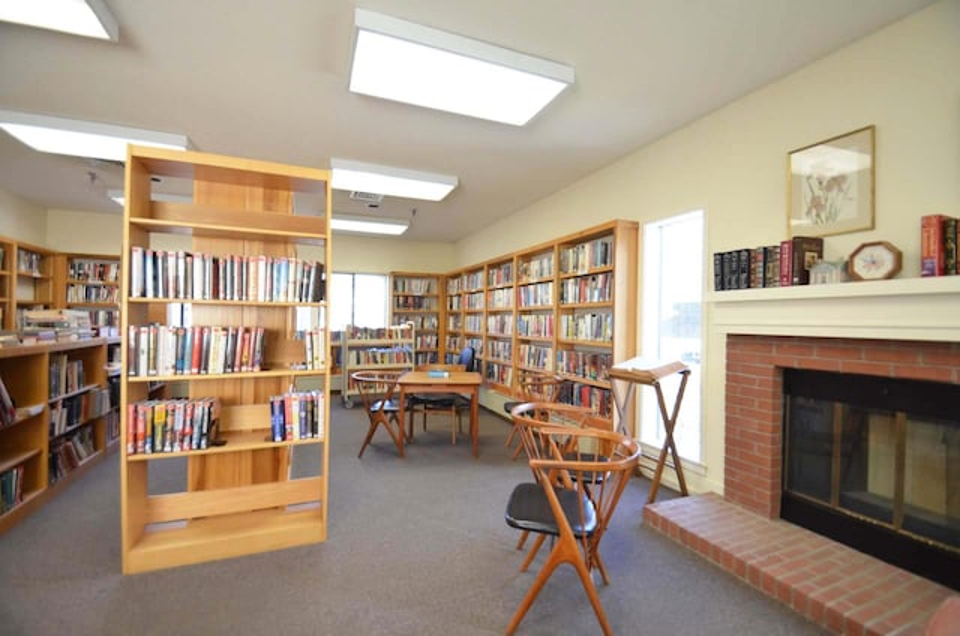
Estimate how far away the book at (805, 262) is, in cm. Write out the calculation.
Endpoints: (807, 236), (807, 284)
True size ≈ 27.0 cm
Size in pixels = 284 - 236 = 48 px
Focal length ≈ 430 px
Depth = focal length * true size / size in pixels = 430 * 27.0 / 48 = 241.9 cm
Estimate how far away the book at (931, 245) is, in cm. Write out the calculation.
Endpoints: (933, 214), (933, 276)
True size ≈ 27.8 cm
Size in pixels = 276 - 214 = 62 px
Depth = focal length * true size / size in pixels = 430 * 27.8 / 62 = 192.8 cm
